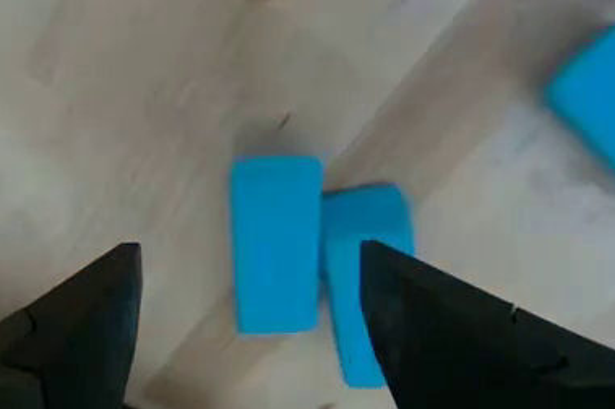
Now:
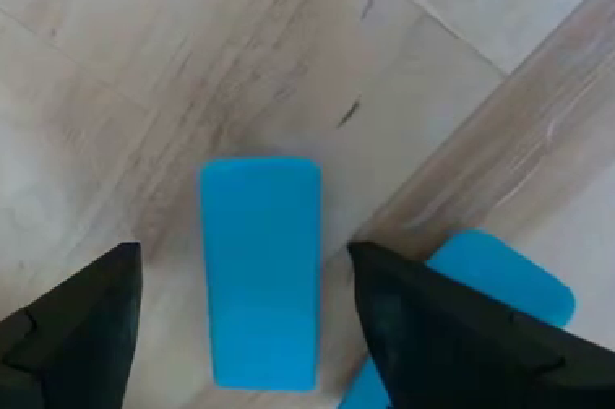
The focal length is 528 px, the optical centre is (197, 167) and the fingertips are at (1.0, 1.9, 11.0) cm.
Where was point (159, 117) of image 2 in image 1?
[138, 134]
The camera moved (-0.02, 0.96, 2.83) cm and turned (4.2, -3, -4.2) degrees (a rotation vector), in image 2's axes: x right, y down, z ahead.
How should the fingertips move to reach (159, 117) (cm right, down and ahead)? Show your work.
Match in image 1: (138, 134)
Lens distortion: small
With the camera's turn undone = (138, 134) rotated by (-4.2, 3, 4.2) degrees = (167, 170)
Disparity in y = 170 - 117 = 53 px
Pixels from centre = 170 - 167 = 3 px
Depth = (focal length · move down - pixels from centre · move ahead) / disparity = (528 · 0.96 - 3 · 2.83) / 53 = (506.88 - 8.49) / 53 = 498.39 / 53 = 9.4 cm
Right of the camera = (x - centre x) · depth / focal length = (159 - 197) · 9.4 / 528 = -0.7 cm
Down from the camera = (y - centre y) · depth / focal length = (117 - 167) · 9.4 / 528 = -0.9 cm
From the fingertips = (right, down, depth) - fingertips = (-0.7, -0.9, 9.4) - (1.0, 1.9, 11.0) = (-1.7, -2.8, -1.6) cm
Between the fingers? no
